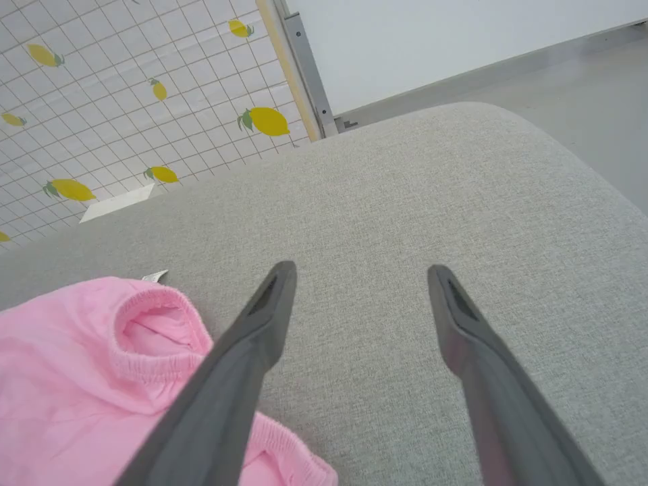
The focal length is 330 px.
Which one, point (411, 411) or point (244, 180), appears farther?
point (244, 180)

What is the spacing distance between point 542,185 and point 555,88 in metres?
0.889

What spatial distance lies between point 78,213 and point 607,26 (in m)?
1.543

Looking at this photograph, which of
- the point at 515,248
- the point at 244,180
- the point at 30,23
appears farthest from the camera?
the point at 30,23

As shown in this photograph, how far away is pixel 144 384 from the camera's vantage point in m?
0.191

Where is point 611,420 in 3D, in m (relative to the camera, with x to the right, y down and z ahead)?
(0.142, 0.088, 0.151)

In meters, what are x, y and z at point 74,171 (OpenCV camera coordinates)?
(-0.618, -0.177, 0.856)

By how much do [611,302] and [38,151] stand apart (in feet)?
3.546

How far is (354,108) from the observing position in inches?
37.55

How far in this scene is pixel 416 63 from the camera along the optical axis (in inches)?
34.55

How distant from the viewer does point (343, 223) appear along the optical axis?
11.14 inches

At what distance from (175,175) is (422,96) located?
71.4 centimetres

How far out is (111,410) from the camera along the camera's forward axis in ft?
0.612

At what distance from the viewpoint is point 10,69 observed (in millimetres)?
679

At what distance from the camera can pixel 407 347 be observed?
19.9 cm

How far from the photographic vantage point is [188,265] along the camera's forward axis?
0.299 meters

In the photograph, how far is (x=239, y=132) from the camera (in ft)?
2.657

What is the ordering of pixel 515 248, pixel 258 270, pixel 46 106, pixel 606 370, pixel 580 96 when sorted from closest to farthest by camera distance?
1. pixel 606 370
2. pixel 515 248
3. pixel 258 270
4. pixel 46 106
5. pixel 580 96

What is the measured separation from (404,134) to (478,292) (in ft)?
0.687

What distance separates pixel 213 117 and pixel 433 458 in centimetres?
79.6

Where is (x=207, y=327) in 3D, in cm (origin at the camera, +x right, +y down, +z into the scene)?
(-8.5, 6.1, 25.1)

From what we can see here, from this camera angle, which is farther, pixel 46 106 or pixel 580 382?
pixel 46 106

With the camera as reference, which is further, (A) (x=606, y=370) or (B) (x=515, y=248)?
(B) (x=515, y=248)
